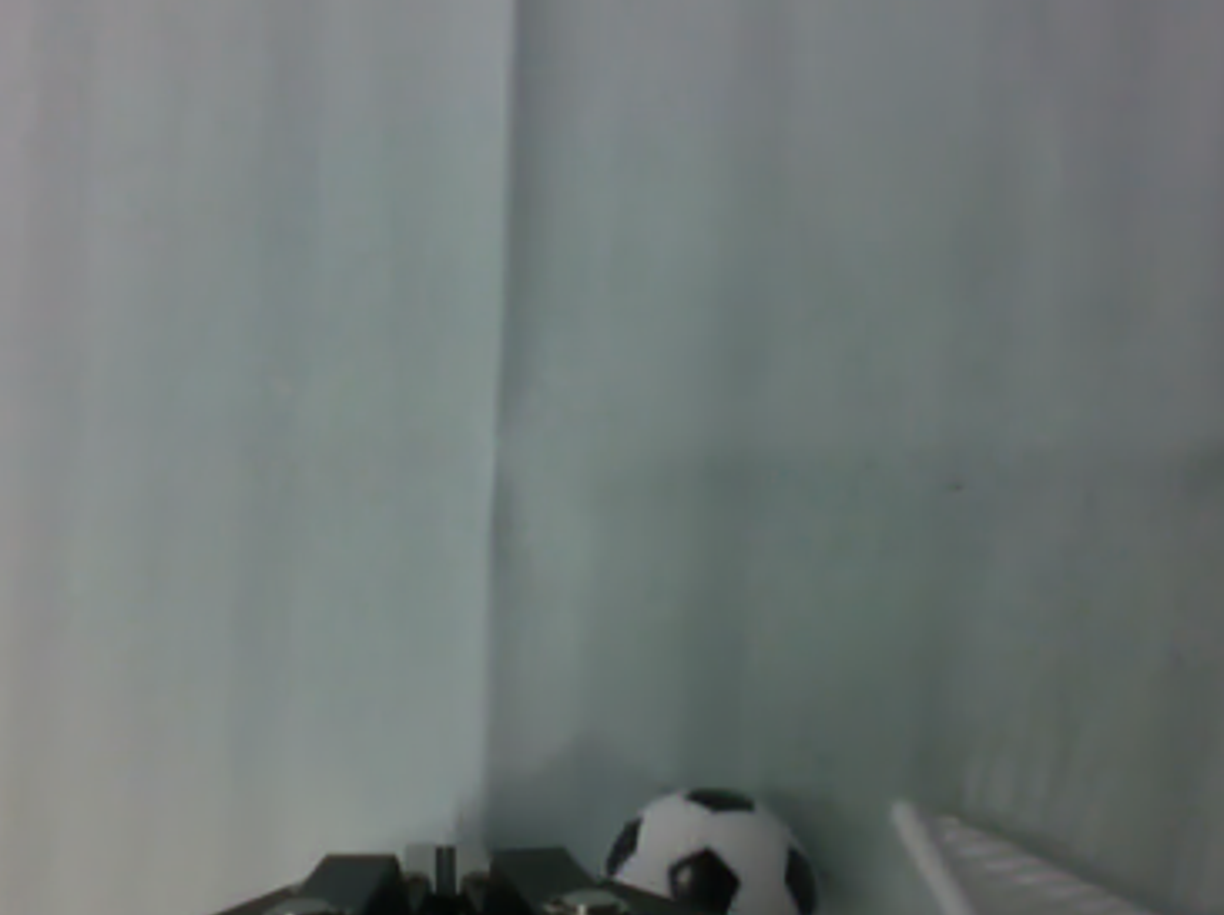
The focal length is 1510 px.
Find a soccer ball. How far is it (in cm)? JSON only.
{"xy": [705, 849], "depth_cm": 23.9}
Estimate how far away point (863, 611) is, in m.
0.252
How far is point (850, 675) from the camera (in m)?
0.253
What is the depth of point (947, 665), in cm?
25.1
